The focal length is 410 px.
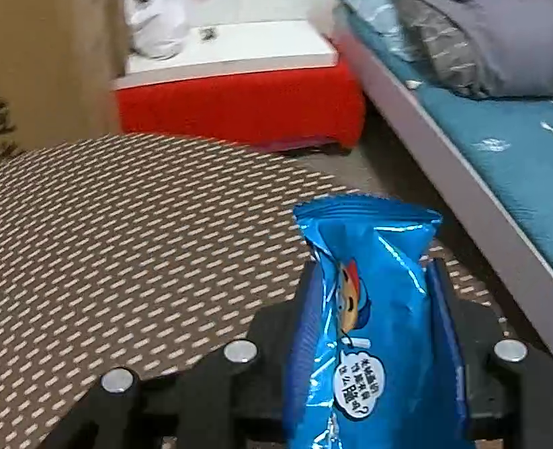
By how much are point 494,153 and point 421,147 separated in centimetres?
22.5

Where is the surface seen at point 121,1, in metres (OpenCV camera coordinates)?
(-0.466, -0.587, 0.976)

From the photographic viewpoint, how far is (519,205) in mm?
719

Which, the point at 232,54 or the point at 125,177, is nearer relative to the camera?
the point at 125,177

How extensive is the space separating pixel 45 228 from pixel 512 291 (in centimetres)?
81.4

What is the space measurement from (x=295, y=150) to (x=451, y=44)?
0.706 meters

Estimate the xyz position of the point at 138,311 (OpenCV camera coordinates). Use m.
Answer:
(-0.092, 0.057, 0.257)

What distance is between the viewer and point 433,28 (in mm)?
941

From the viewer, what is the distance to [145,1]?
3.492 feet

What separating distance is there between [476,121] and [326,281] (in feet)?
3.172

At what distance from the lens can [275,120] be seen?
127.9 centimetres

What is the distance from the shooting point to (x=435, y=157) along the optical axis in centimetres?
95.7

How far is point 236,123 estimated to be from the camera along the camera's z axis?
4.108 ft

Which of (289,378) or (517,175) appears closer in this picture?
(289,378)

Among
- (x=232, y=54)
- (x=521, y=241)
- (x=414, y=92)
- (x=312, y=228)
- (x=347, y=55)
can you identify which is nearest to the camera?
(x=312, y=228)

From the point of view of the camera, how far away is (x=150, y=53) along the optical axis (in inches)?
44.76

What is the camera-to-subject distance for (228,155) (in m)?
0.361
